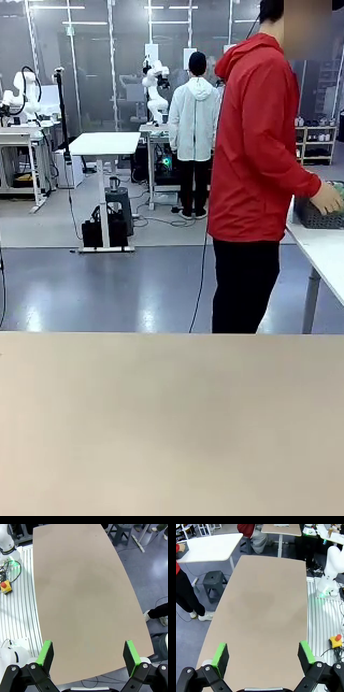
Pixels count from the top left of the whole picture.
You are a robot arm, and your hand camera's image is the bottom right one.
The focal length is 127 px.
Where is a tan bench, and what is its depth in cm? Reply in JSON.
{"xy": [267, 604], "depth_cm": 82.7}
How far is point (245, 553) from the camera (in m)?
2.517
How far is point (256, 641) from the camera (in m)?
0.700
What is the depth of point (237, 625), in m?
0.758
